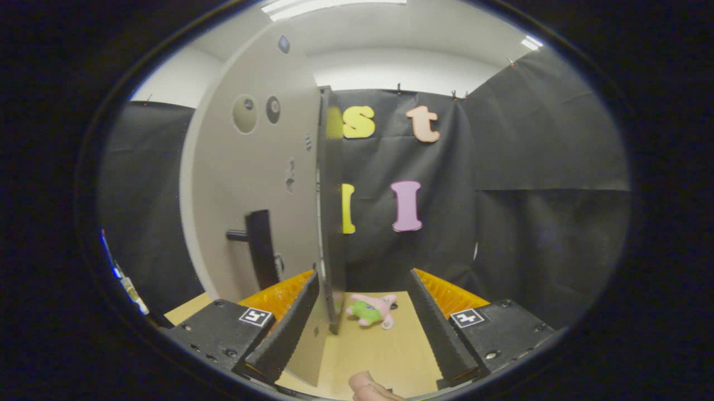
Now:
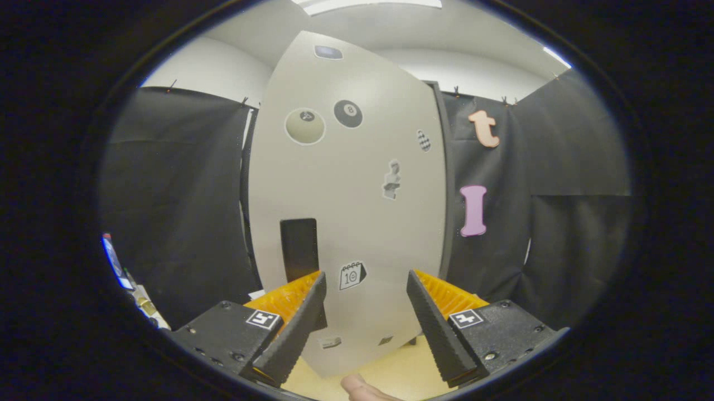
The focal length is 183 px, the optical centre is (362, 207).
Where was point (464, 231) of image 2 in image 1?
[396, 227]
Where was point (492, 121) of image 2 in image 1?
[433, 116]
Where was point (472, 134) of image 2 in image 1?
[409, 130]
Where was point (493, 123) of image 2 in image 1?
[434, 118]
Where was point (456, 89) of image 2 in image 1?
[398, 86]
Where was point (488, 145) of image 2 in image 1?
[425, 140]
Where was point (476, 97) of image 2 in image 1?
[420, 92]
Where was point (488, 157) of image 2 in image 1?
[426, 152]
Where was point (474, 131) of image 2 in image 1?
[411, 126]
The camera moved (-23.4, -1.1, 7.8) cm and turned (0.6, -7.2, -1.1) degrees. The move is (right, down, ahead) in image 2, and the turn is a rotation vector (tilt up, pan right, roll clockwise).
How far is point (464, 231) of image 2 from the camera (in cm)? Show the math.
Same point in image 1: (396, 227)
Lens distortion: too large to triangulate
Depth ≈ 86.7 cm
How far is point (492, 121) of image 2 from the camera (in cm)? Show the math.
Same point in image 1: (433, 116)
Lens distortion: too large to triangulate
Depth ≈ 77.9 cm
